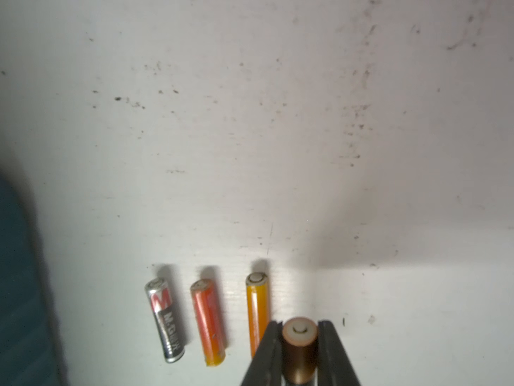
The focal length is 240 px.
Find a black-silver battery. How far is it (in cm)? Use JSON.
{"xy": [166, 319], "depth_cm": 11.9}
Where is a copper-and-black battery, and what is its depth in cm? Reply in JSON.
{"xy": [299, 351], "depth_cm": 7.9}
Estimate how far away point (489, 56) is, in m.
0.092
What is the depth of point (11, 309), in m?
0.108
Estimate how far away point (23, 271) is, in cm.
11.3
